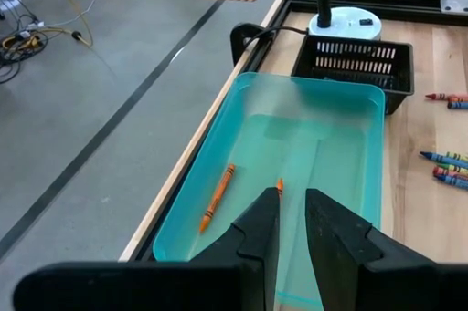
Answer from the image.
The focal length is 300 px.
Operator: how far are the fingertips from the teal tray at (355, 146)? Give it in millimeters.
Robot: 292 mm
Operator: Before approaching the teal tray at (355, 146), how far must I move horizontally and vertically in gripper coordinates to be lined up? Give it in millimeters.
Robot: 104 mm right and 71 mm down
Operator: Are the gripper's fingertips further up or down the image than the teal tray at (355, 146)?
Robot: down
